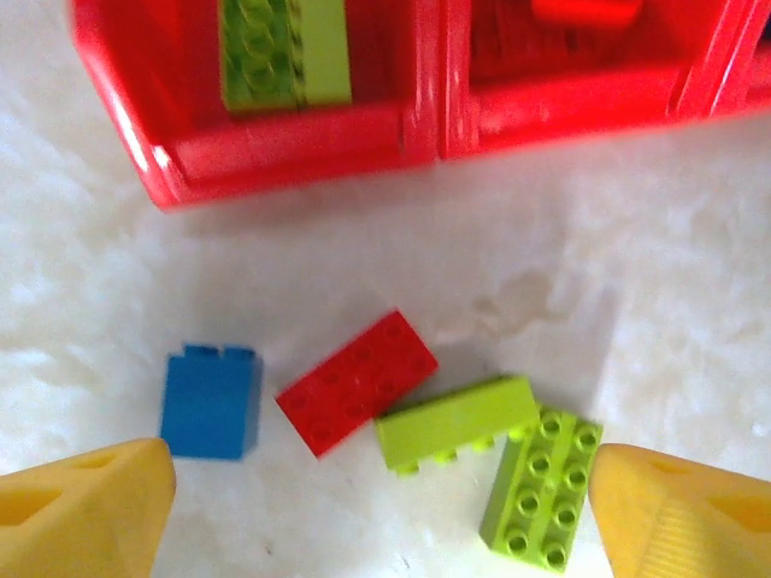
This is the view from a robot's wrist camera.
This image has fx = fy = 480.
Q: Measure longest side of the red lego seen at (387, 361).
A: 62 mm
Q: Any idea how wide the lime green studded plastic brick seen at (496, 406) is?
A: 20 mm
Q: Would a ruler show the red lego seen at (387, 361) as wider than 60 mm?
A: no
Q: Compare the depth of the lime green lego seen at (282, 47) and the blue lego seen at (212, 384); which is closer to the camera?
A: the blue lego
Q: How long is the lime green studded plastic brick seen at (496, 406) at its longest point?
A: 63 mm
